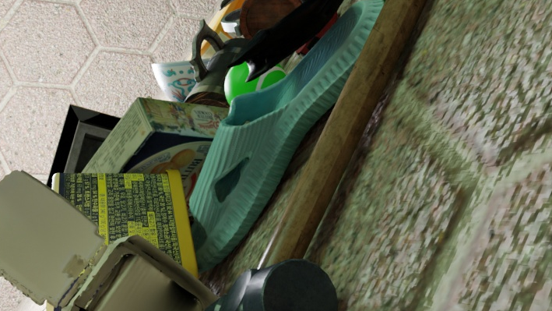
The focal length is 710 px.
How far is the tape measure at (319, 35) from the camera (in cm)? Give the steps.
Endpoints: (298, 54), (338, 16)
Physical size: about 5.9 cm
Size in the image = sqrt((338 - 298)^2 + (54 - 16)^2) = 55 px
Distance = focal length * physical size / size in the image = 710 * 5.9 / 55 = 76.2 cm
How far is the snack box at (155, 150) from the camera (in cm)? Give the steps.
Endpoints: (83, 171), (227, 107)
Physical size: about 14.8 cm
Size in the image = sqrt((227 - 83)^2 + (171 - 107)^2) = 158 px
Distance = focal length * physical size / size in the image = 710 * 14.8 / 158 = 66.5 cm
